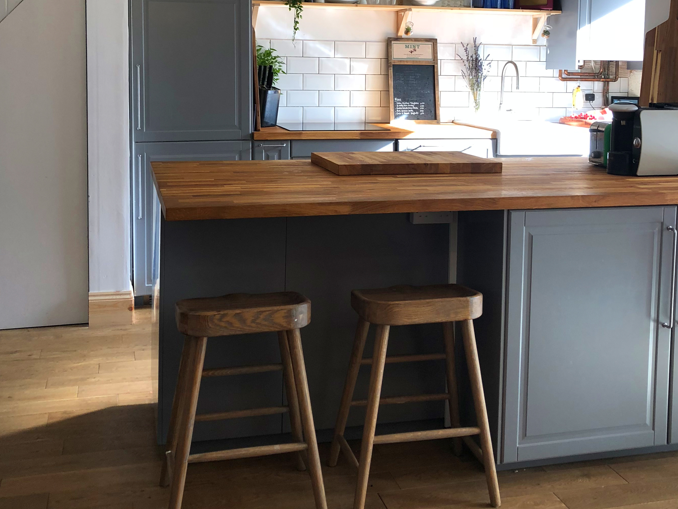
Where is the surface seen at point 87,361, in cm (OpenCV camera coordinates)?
(-113, 48, 337)

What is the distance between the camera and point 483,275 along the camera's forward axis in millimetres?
2275

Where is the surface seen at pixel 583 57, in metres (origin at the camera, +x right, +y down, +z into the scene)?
(1.58, -1.27, 4.79)

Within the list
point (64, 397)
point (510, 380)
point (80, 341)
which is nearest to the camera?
point (510, 380)

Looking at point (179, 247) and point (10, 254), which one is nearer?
point (179, 247)

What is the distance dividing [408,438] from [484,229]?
664 mm

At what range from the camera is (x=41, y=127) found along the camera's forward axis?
3.69m

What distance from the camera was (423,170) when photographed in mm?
2585

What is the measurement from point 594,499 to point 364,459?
2.40ft

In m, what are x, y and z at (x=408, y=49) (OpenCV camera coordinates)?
(0.47, -1.37, 4.95)

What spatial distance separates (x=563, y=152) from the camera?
14.9ft

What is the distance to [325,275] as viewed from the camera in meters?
2.39

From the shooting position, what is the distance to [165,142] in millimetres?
4054

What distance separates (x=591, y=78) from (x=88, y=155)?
137 inches

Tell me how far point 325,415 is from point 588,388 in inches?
33.4

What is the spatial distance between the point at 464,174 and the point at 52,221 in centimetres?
222

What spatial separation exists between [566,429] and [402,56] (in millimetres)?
3243

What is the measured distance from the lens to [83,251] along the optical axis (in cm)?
385

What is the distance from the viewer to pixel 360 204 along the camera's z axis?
197 cm

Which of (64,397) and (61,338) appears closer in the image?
(64,397)

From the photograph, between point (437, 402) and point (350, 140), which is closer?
point (437, 402)

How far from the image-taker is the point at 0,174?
368cm

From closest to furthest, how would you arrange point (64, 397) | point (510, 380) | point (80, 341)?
point (510, 380)
point (64, 397)
point (80, 341)
